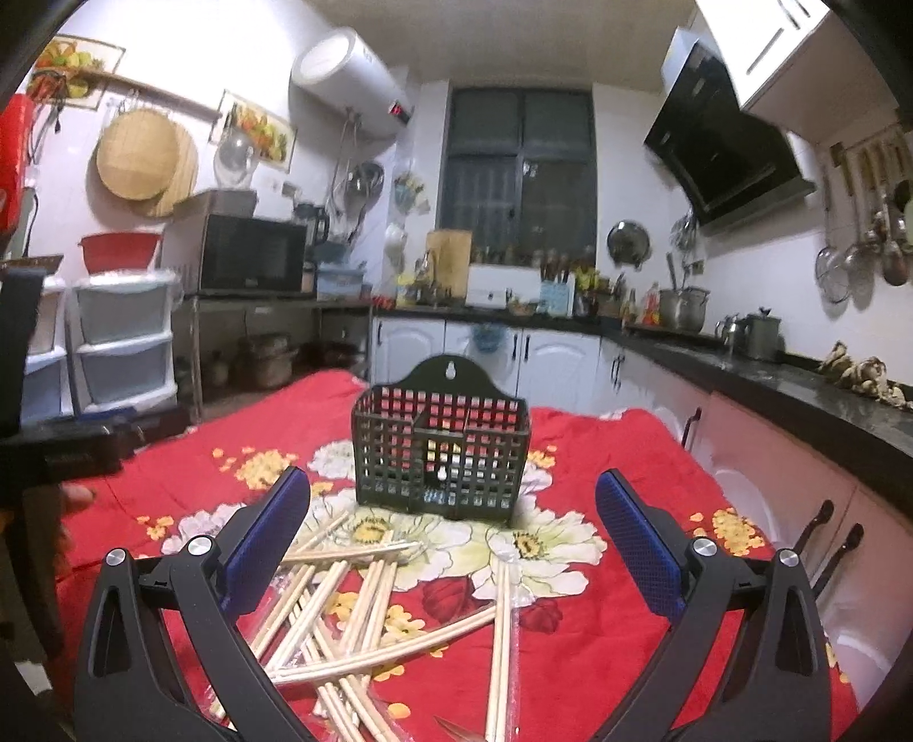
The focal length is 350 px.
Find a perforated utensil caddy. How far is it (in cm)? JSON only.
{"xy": [442, 444], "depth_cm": 36.3}
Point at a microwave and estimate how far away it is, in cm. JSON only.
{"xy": [220, 253], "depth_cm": 87.3}
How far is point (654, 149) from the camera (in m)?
1.264
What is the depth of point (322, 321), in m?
2.016
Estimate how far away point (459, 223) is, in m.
2.452
